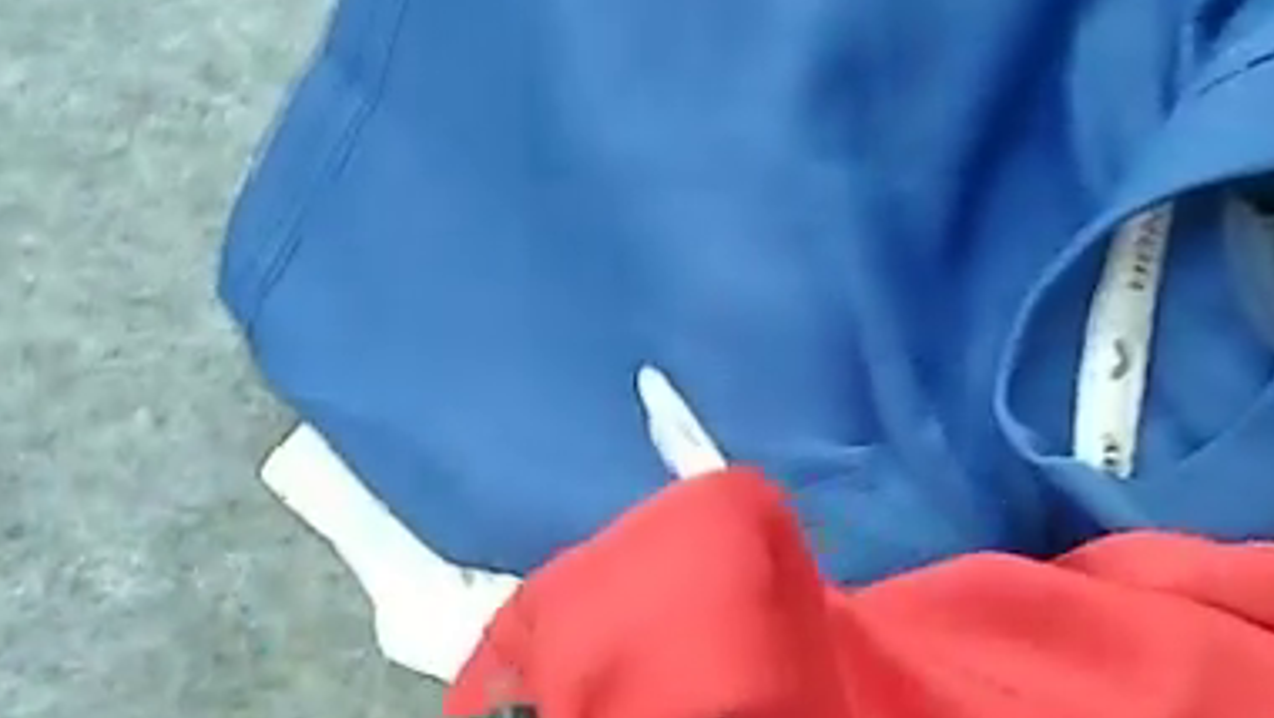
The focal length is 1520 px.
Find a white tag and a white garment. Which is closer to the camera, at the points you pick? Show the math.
White tag: at (1121, 313), depth ≈ 20.7 cm
White garment: at (437, 602), depth ≈ 22.8 cm
Compare the depths: 20.7 < 22.8
Answer: white tag
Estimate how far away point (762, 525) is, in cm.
14.5
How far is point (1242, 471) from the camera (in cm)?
20.4
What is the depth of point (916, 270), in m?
0.201
